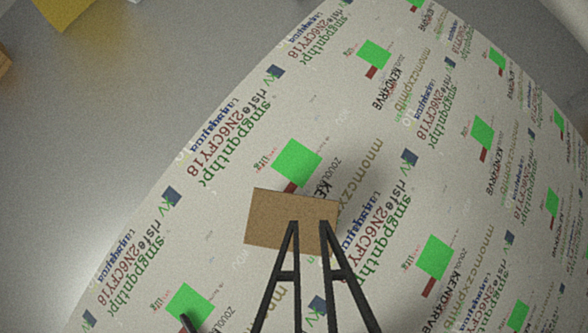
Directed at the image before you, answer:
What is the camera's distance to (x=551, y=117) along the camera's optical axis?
32.4 cm

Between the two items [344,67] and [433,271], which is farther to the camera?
[344,67]

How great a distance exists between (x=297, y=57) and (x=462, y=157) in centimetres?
24.0

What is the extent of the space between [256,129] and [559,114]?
57.0 centimetres

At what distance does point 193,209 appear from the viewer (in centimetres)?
25.0

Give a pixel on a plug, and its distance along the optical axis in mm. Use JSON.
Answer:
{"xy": [192, 331], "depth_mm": 206}

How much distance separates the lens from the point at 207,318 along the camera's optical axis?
0.22 metres

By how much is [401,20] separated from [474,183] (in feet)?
0.85

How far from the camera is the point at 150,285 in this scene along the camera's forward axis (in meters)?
0.22

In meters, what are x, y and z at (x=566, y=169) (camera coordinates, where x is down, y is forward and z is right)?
(0.006, 0.296, 0.487)

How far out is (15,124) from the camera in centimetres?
110.5

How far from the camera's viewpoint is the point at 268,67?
11.89 inches

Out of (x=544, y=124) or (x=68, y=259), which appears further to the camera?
(x=68, y=259)

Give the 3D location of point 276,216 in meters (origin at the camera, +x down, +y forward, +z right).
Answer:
(0.035, 0.182, -0.012)

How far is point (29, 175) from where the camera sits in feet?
3.36

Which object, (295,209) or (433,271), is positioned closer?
(295,209)

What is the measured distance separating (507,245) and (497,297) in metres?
0.07

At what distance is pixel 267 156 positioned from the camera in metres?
0.27

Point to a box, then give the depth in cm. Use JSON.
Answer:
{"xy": [278, 214], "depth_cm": 18.3}
